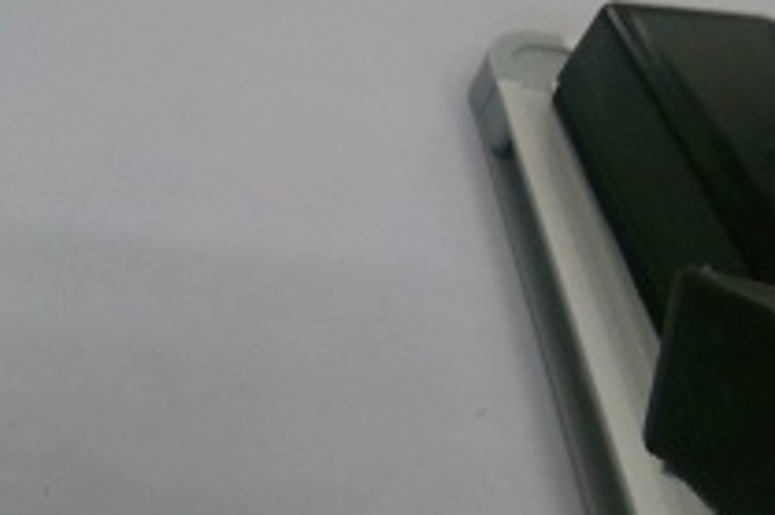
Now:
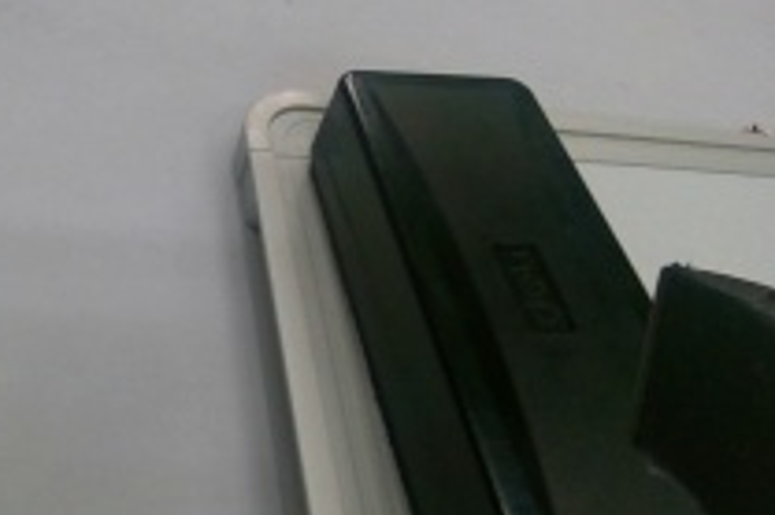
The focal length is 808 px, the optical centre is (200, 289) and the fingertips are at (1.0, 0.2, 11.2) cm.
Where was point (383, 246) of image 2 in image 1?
[657, 153]
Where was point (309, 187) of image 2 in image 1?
[554, 113]
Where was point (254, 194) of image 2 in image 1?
[504, 118]
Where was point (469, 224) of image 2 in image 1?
[742, 133]
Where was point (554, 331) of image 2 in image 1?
out of view
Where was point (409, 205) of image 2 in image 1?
[684, 116]
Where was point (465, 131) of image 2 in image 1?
[728, 57]
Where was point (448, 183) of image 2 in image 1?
[717, 98]
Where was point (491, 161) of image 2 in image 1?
[757, 83]
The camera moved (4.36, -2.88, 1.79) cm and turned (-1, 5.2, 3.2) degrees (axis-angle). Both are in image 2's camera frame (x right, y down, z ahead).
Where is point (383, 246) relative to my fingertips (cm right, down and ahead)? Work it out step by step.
Match in image 1: (657, 153)
Lens distortion: small
Corrected for the turn = (657, 153) rotated by (1, -5.2, -3.2) degrees = (558, 123)
Parallax in x = 558 - 383 = 175 px
Pixels from centre = 558 - 200 = 358 px
Depth = (focal length × move right - pixels from centre × move ahead) / parallax = (808 × 4.36 - 358 × 1.79) / 175 = (3522.88 - 640.82) / 175 = 2882.06 / 175 = 16.5 cm
Right of the camera = (x - centre x) × depth / focal length = (383 - 200) × 16.5 / 808 = 3.7 cm
Down from the camera = (y - centre y) × depth / focal length = (246 - 289) × 16.5 / 808 = -0.9 cm
From the fingertips = (right, down, depth) - fingertips = (3.7, -0.9, 16.5) - (1.0, 0.2, 11.2) = (2.7, -1.1, 5.3) cm
If I closed now, would that point be between the fingertips? no
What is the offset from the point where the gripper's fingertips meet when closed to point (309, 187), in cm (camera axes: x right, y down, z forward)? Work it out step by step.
Match in image 1: (554, 113)
Lens distortion: small
Corrected for the turn = (554, 113) rotated by (1, -5.2, -3.2) degrees = (461, 87)
Parallax in x = 461 - 309 = 152 px
Pixels from centre = 461 - 200 = 261 px
Depth = (focal length × move right - pixels from centre × move ahead) / parallax = (808 × 4.36 - 261 × 1.79) / 152 = (3522.88 - 467.19) / 152 = 3055.69 / 152 = 20.1 cm
Right of the camera = (x - centre x) × depth / focal length = (309 - 200) × 20.1 / 808 = 2.7 cm
Down from the camera = (y - centre y) × depth / focal length = (187 - 289) × 20.1 / 808 = -2.5 cm
From the fingertips = (right, down, depth) - fingertips = (2.7, -2.5, 20.1) - (1.0, 0.2, 11.2) = (1.7, -2.7, 8.9) cm
If I closed now, would that point be between the fingertips? no
